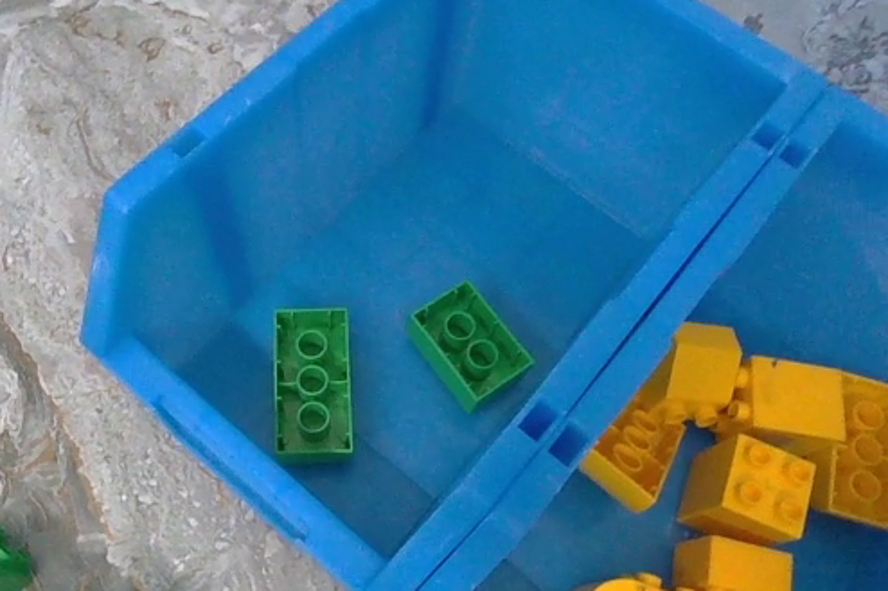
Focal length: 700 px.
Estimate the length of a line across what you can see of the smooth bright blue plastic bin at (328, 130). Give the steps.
Physical size: about 15.0 cm
Opposite edges: (269, 61), (608, 356)
Apparent size = sqrt((608 - 269)^2 + (356 - 61)^2) = 449 px
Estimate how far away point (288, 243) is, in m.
0.328
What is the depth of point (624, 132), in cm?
30.9
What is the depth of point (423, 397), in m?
0.316
